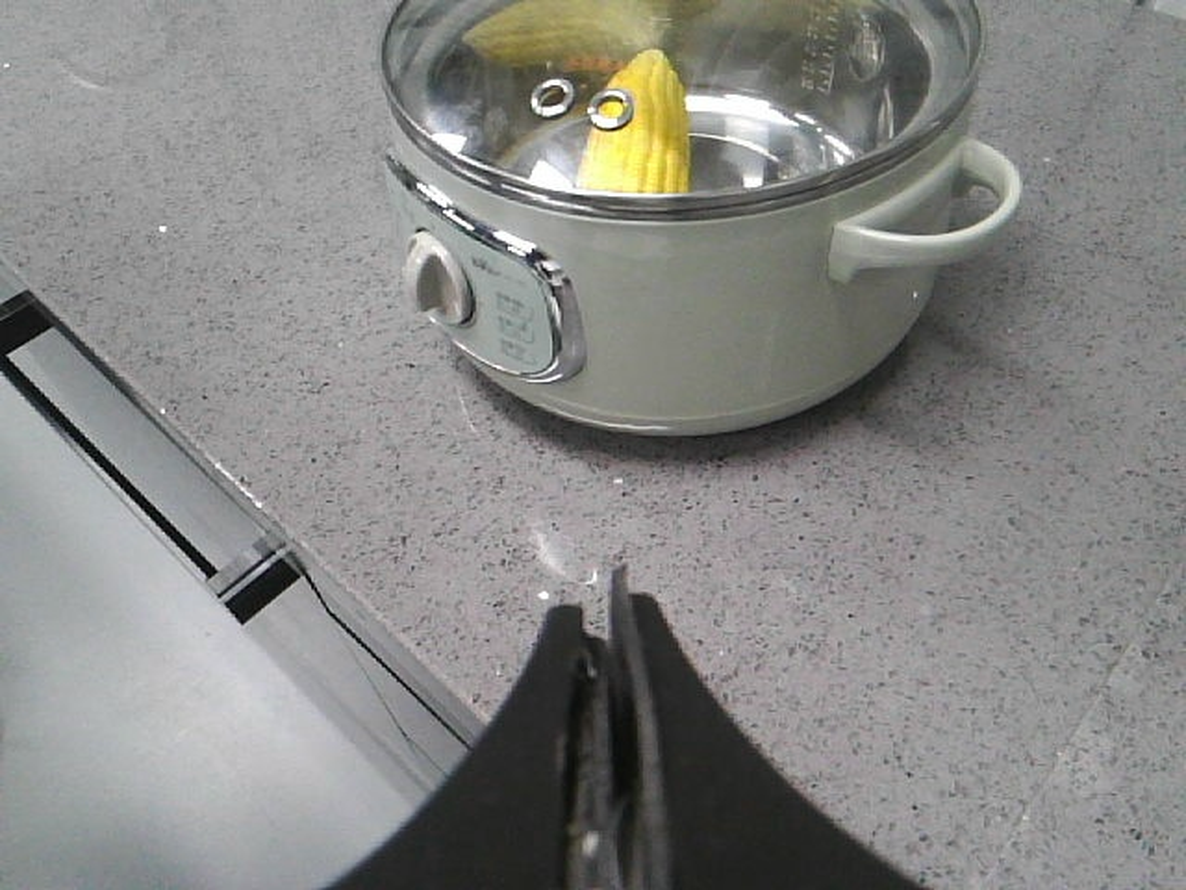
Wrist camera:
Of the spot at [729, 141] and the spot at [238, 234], the spot at [729, 141] is higher.
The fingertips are 0.215 meters off the countertop.
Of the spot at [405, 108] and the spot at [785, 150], the spot at [785, 150] is lower.
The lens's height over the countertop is 0.324 meters.
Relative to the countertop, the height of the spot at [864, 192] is 0.131 meters.
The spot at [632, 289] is 0.105 meters above the countertop.
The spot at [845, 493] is 0.000 meters above the countertop.
